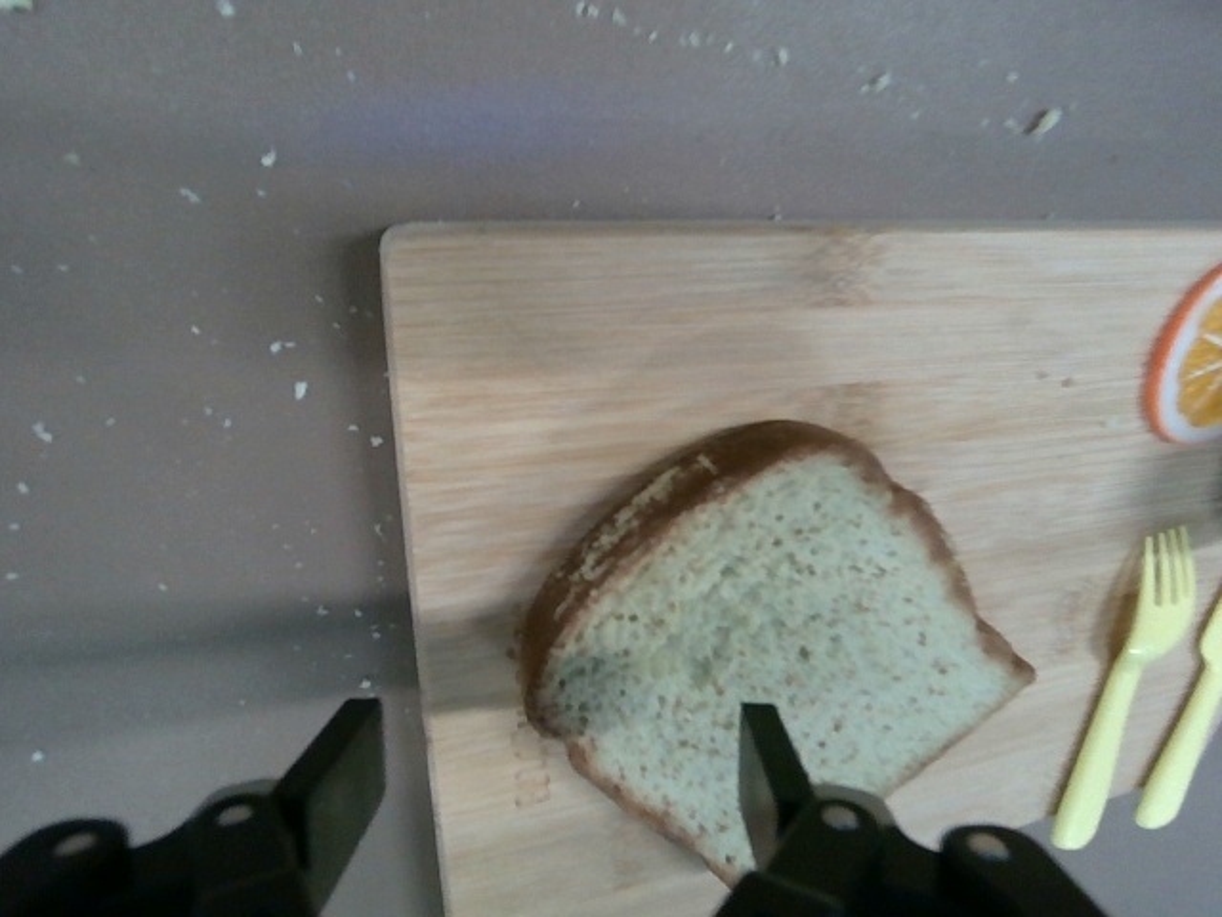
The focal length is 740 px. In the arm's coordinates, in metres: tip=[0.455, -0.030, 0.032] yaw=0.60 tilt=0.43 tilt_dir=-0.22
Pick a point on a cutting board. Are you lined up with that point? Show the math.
Cutting board: at (562, 354)
Where the gripper would land: (557, 704)
Offset right in the picture: about 0.008 m
Offset up in the picture: about 0.078 m
Picture right, in the arm's axes = (cos(yaw), sin(yaw)) = (cos(0.60), sin(0.60)) = (0.825, 0.565)
Picture up, in the arm's axes = (-sin(yaw), cos(yaw)) = (-0.565, 0.825)
Move = offset right * picture right + offset up * picture up = 0.008 * (0.825, 0.565) + 0.078 * (-0.565, 0.825) = (-0.037, 0.069) m
New position = tip + move = (0.455, -0.030) + (-0.037, 0.069) = (0.418, 0.039) m
Distance to move = sqrt((-0.037)^2 + 0.069^2) = 0.078 m
Lined up (within 0.02 m)? 0.078 >= 0.02, so no
